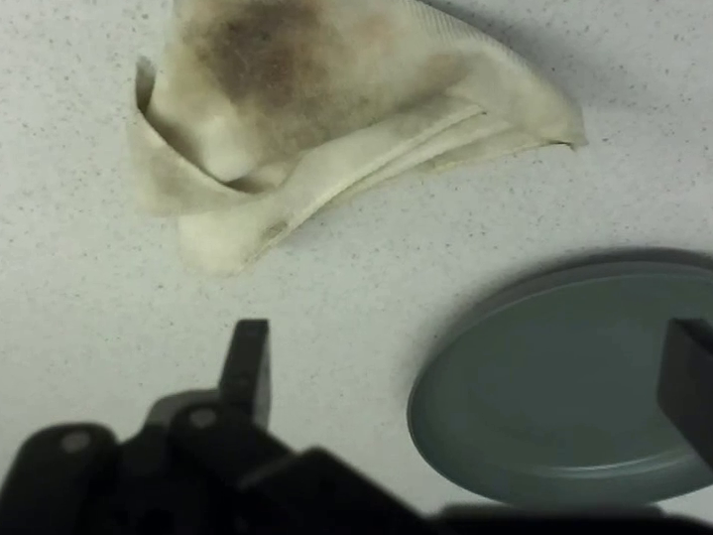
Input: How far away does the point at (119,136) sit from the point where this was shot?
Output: 37.7 cm
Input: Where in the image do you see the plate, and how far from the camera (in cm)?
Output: (557,387), 49.9 cm
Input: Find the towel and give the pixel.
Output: (319,79)
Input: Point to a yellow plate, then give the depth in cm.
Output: Can't see any yellow plate
